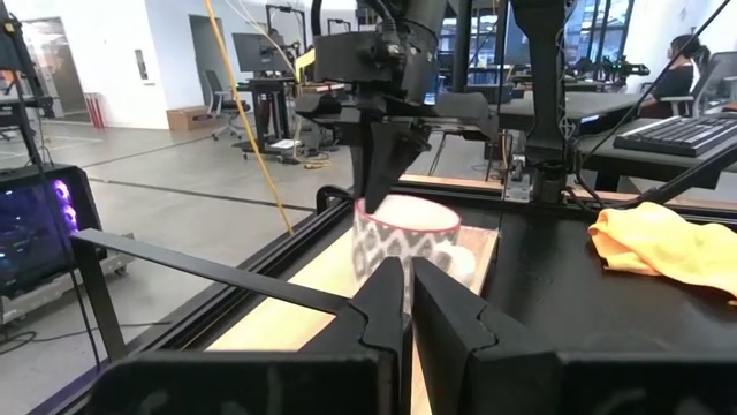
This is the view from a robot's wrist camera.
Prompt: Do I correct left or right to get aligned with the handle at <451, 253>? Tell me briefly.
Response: Right.

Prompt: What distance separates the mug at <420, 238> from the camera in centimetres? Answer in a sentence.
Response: I'd estimate 25.7 centimetres.

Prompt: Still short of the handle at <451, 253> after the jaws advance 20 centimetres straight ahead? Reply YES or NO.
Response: NO.

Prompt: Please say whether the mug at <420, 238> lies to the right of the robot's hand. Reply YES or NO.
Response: YES.

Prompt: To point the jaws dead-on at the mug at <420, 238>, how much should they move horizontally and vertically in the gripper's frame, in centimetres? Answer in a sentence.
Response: Move 2.3 centimetres right and 5.0 centimetres down.

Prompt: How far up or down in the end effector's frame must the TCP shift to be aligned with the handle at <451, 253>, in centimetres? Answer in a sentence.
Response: The gripper should go 6.7 centimetres down.

